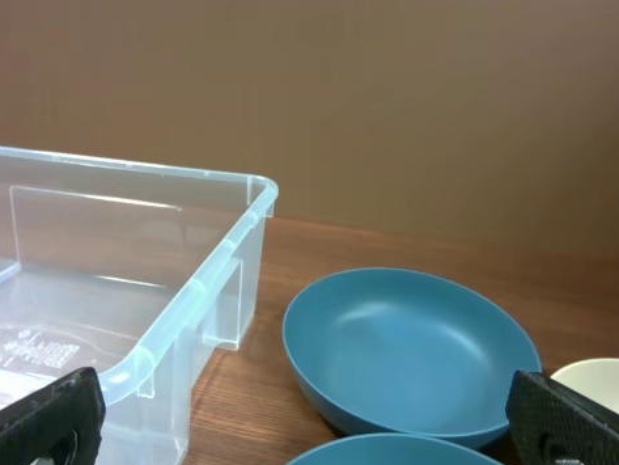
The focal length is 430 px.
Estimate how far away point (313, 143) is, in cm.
59.5
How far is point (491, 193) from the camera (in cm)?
58.1
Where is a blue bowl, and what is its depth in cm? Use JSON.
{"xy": [408, 351], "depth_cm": 39.4}
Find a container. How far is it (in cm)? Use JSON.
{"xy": [80, 257], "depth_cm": 46.1}
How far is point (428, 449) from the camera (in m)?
0.250
